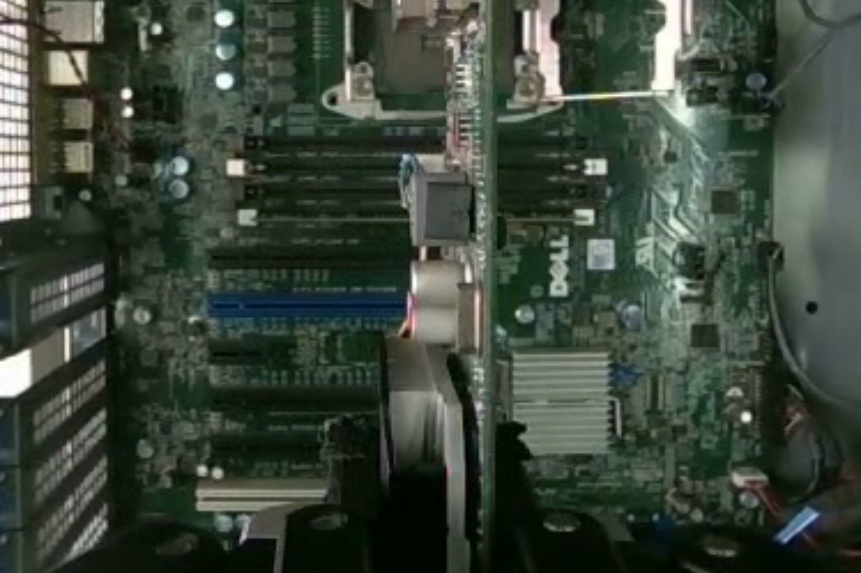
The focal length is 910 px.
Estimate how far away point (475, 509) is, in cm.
12.5
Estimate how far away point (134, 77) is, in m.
0.388
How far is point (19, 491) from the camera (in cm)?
28.5
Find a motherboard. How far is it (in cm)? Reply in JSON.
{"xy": [242, 111], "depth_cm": 38.8}
